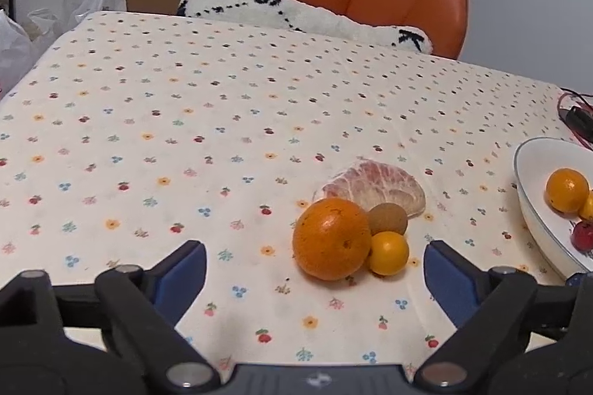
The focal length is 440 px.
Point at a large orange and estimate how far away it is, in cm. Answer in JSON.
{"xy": [330, 232], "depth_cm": 21.2}
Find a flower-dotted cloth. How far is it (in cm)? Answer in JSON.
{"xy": [148, 135], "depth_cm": 28.9}
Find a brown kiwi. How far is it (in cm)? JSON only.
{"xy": [385, 217], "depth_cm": 25.3}
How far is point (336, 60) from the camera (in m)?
0.479
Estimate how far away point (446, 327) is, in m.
0.217
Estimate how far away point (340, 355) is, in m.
0.191
